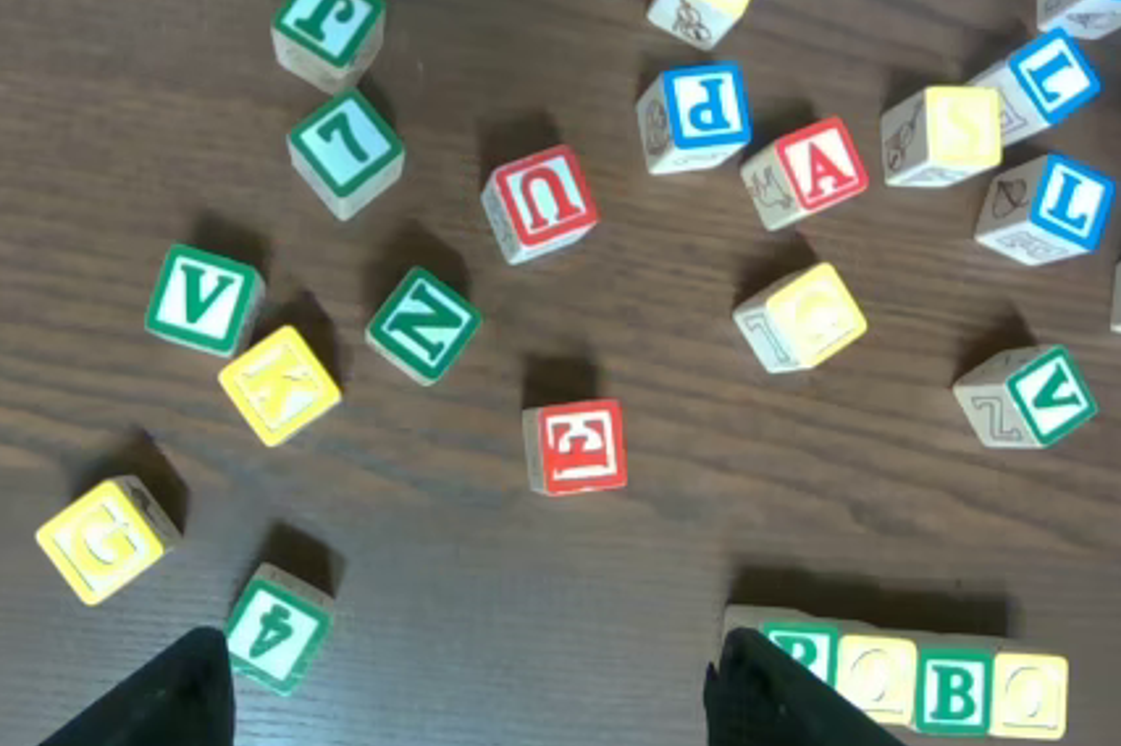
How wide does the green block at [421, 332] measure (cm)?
3.0 cm
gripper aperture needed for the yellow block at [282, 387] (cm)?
3.0 cm
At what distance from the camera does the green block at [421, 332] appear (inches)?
11.4 in
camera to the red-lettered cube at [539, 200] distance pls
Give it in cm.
29.9 cm
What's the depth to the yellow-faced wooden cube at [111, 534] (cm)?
27.4 cm
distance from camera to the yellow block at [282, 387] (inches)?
11.2 in
